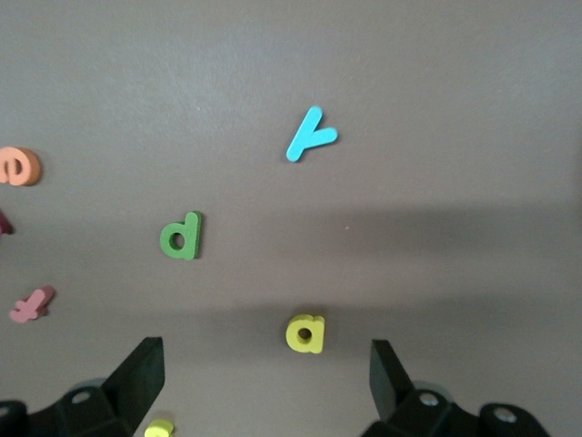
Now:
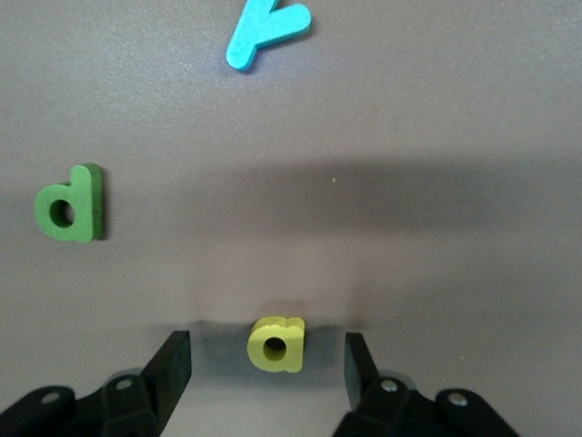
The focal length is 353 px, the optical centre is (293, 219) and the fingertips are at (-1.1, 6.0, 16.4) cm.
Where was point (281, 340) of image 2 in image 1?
[309, 330]
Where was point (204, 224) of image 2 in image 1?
[263, 251]
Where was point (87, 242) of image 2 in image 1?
[190, 260]
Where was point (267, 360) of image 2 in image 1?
[299, 343]
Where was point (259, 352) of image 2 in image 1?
[293, 338]
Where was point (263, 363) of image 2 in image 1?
[295, 346]
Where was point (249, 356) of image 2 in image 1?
[287, 340]
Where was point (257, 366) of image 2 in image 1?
[292, 347]
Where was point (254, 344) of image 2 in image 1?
[290, 332]
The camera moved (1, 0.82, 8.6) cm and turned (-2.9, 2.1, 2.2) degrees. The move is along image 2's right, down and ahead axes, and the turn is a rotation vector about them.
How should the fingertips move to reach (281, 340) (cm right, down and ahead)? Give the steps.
In image 1: (309, 330)
Lens distortion: small
Corrected for the turn = (309, 330) rotated by (2.9, -2.1, -2.2) degrees = (300, 310)
Parallax in y = 310 - 340 = -30 px
Pixels from centre = 310 - 219 = 91 px
Depth = (focal length · move down - pixels from centre · move ahead) / parallax = (353 · 0.82 - 91 · 8.6) / (-30) = (289.46 - 782.6) / (-30) = -493.14 / (-30) = 16.4 cm
Right of the camera = (x - centre x) · depth / focal length = (281 - 293) · 16.4 / 353 = -0.6 cm
Down from the camera = (y - centre y) · depth / focal length = (340 - 219) · 16.4 / 353 = 5.6 cm
Offset = (right, down, depth) - fingertips = (-0.6, 5.6, 16.4) - (-1.1, 6.0, 16.4) = (0.5, -0.4, 0.0) cm
Between the fingers? yes
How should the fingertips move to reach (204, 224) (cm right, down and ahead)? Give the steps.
In image 1: (263, 251)
Lens distortion: small
Corrected for the turn = (263, 251) rotated by (2.9, -2.1, -2.2) degrees = (251, 235)
Parallax in x = 251 - 204 = 47 px
Pixels from centre = 251 - 293 = -42 px
Depth = (focal length · move right - pixels from centre · move ahead) / parallax = (353 · 1 - (-42) · 8.6) / 47 = (353 - (-361.2)) / 47 = 714.2 / 47 = 15.2 cm
Right of the camera = (x - centre x) · depth / focal length = (204 - 293) · 15.2 / 353 = -3.8 cm
Down from the camera = (y - centre y) · depth / focal length = (224 - 219) · 15.2 / 353 = 0.2 cm
Offset = (right, down, depth) - fingertips = (-3.8, 0.2, 15.2) - (-1.1, 6.0, 16.4) = (-2.7, -5.8, -1.2) cm
Between the fingers? no
